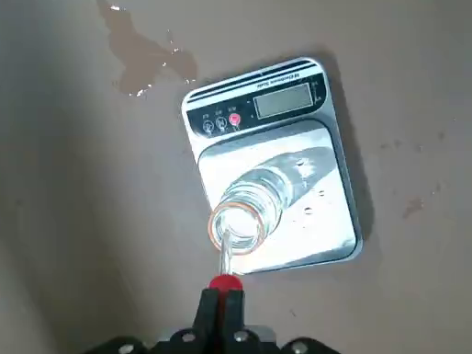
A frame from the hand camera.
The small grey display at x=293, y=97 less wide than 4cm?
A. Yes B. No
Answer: A.
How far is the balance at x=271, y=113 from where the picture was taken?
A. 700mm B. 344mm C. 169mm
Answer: B.
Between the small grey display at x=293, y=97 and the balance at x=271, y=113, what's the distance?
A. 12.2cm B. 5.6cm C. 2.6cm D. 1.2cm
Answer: C.
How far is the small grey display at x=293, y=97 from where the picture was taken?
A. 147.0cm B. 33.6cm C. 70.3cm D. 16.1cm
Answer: B.
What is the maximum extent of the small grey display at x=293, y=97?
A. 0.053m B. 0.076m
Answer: A.
